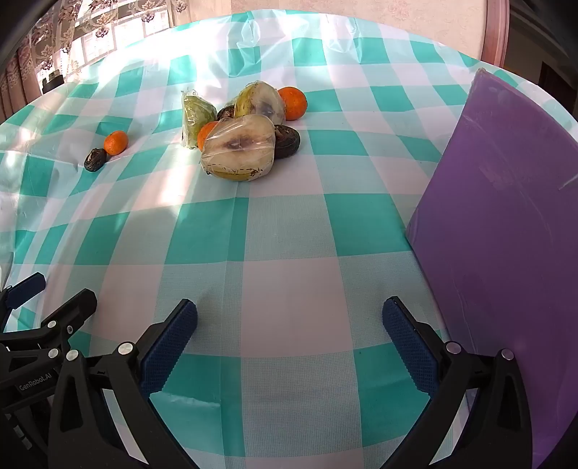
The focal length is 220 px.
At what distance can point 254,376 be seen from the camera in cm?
9.3

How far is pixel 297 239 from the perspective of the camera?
14.2 centimetres

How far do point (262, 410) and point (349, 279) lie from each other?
0.284 feet

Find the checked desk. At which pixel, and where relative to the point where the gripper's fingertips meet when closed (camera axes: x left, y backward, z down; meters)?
(289, 231), offset (0.002, -0.017, -0.042)

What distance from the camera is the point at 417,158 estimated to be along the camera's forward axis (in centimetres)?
20.5

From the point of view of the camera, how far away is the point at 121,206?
0.168m

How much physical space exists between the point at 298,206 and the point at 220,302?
85 mm

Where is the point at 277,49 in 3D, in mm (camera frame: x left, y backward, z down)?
(21, -263, -307)

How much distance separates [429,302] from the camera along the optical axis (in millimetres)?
113

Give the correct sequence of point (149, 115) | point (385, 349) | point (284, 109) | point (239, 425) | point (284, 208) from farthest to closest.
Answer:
point (149, 115)
point (284, 109)
point (284, 208)
point (385, 349)
point (239, 425)

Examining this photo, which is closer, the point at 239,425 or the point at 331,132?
the point at 239,425

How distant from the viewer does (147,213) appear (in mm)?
160

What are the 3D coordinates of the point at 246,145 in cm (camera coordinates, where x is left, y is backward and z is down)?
(3.4, -16.1, -7.3)

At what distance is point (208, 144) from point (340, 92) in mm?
231

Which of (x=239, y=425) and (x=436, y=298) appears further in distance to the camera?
(x=436, y=298)

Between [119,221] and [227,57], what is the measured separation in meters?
0.309

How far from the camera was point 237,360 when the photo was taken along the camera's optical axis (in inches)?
3.86

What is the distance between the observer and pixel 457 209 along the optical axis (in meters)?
0.086
